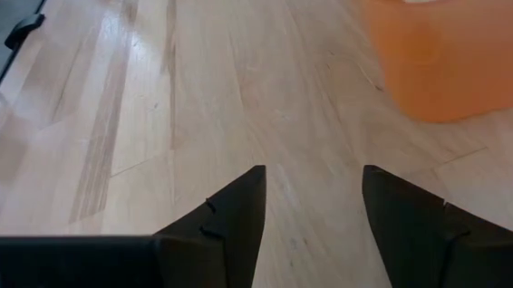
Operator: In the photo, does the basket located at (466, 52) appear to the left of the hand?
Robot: No.
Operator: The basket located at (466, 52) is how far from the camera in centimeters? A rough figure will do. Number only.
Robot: 9
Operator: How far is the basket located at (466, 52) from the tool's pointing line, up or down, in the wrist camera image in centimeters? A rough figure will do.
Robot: up by 5
